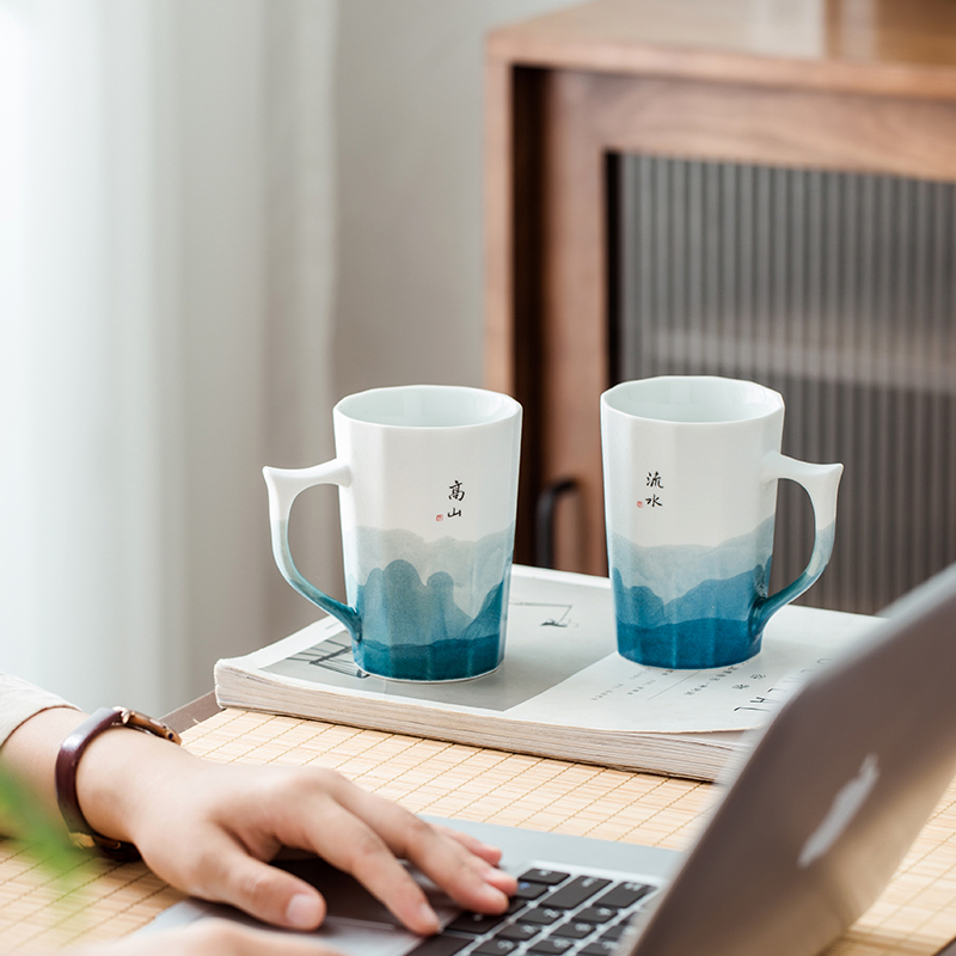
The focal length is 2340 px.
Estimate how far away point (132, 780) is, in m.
0.901
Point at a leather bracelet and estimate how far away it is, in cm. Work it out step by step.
Position in the image: (73, 763)
Edge pixels: (79, 845), (115, 708)
Span in the image = sqrt((115 - 79)**2 + (845 - 708)**2) = 142 px
Physical span ~ 5.6 cm
Distance = focal length * physical span / span in the image = 2340 * 5.6 / 142 = 92.3 cm
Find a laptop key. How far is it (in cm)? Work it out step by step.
Position in the image: (576, 892)
Edge pixels: (547, 904), (608, 880)
Span in the image = sqrt((608 - 547)**2 + (904 - 880)**2) = 66 px
Physical span ~ 2.4 cm
Distance = focal length * physical span / span in the image = 2340 * 2.4 / 66 = 85.1 cm
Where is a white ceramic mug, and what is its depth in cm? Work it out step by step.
Position in the image: (418, 526)
Edge pixels: (416, 385), (418, 679)
Span in the image = sqrt((418 - 416)**2 + (679 - 385)**2) = 294 px
Physical span ~ 12.8 cm
Distance = focal length * physical span / span in the image = 2340 * 12.8 / 294 = 101.9 cm
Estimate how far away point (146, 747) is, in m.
0.923
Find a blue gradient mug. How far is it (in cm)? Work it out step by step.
Position in the image: (699, 516)
Edge pixels: (699, 378), (699, 667)
Span in the image = 667 - 378 = 289 px
Physical span ~ 12.7 cm
Distance = focal length * physical span / span in the image = 2340 * 12.7 / 289 = 102.8 cm
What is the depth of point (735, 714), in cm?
98.2
